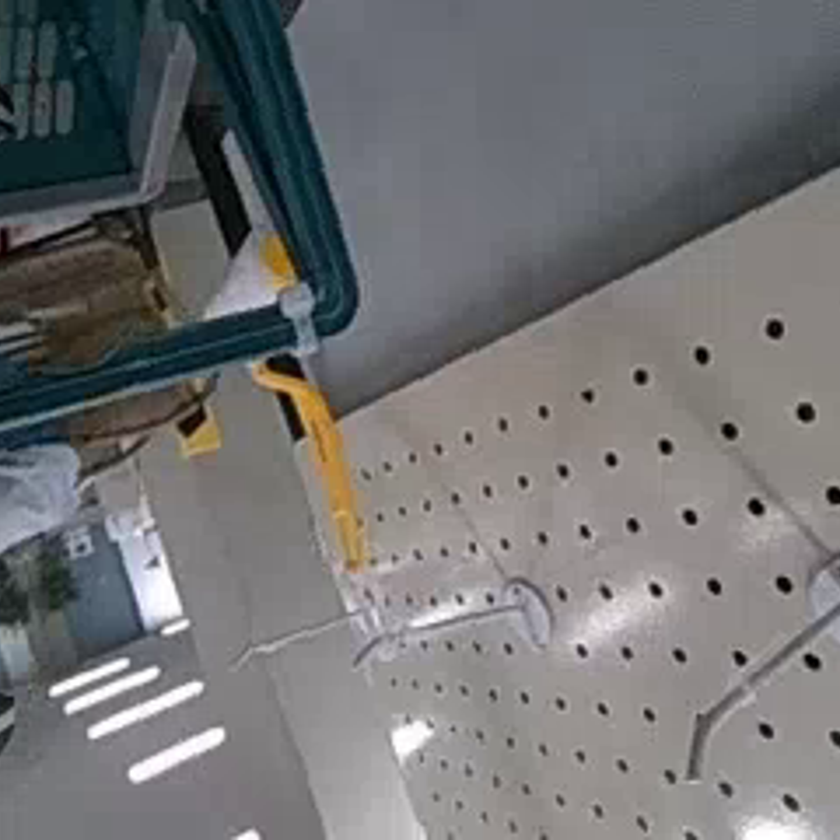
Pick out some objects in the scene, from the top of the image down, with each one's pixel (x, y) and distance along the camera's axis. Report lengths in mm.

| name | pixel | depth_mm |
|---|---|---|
| green potted plant | [57, 586] | 5063 |
| metal pegboard hook | [523, 610] | 387 |

